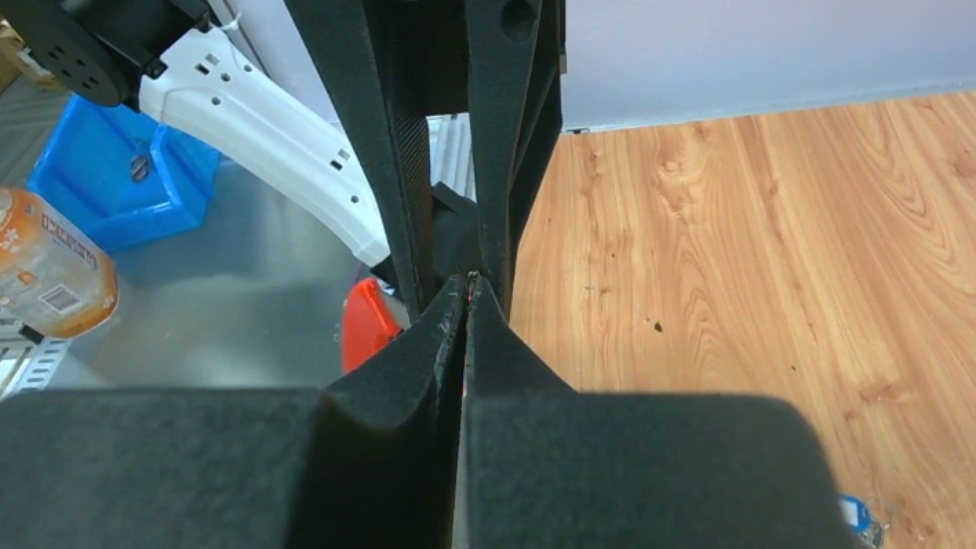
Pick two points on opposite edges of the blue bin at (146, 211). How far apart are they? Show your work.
Physical size ≈ 19.5 cm
Opposite edges: (49, 144), (202, 220)
Apparent size = √((202 − 49)² + (220 − 144)²) = 171 px
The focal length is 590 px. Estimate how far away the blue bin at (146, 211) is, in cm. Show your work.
Depth = focal length × physical size ÷ apparent size = 590 × 19.5 ÷ 171 = 67.3 cm
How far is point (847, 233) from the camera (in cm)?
52.5
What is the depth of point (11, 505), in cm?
3.0
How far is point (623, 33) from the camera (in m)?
0.653
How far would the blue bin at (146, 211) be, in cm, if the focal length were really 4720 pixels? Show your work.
Depth = focal length × physical size ÷ apparent size = 4720 × 19.5 ÷ 171 = 538.2 cm
